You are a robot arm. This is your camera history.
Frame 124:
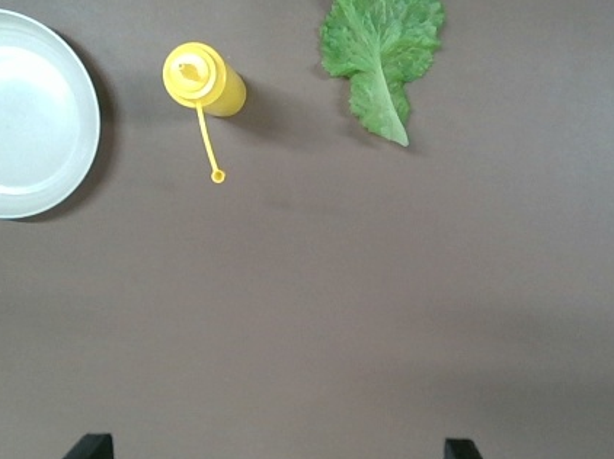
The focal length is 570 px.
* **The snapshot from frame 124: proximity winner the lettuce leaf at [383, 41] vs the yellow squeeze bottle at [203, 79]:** The yellow squeeze bottle
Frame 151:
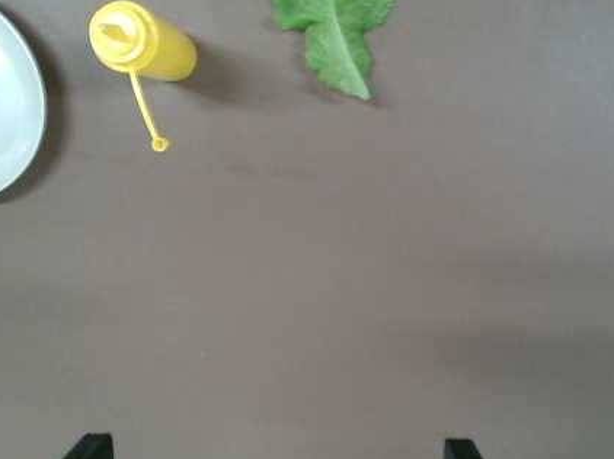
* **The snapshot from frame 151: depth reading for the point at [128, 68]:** 0.403 m
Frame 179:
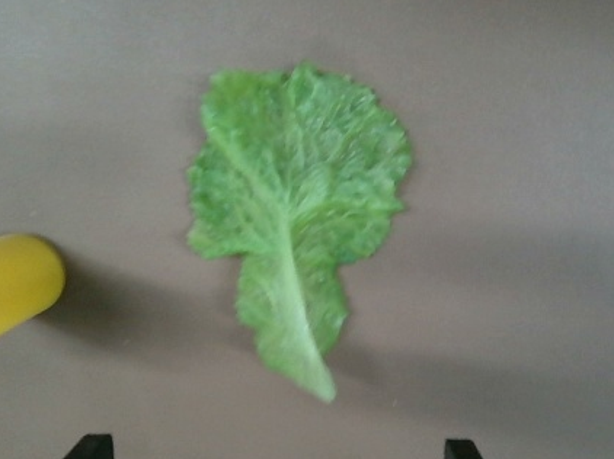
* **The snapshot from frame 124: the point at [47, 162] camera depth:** 0.575 m
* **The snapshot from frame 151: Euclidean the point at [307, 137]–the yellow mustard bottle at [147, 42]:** 0.192 m
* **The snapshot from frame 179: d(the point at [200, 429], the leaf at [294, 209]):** 0.150 m
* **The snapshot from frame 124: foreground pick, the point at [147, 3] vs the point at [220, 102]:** The point at [220, 102]
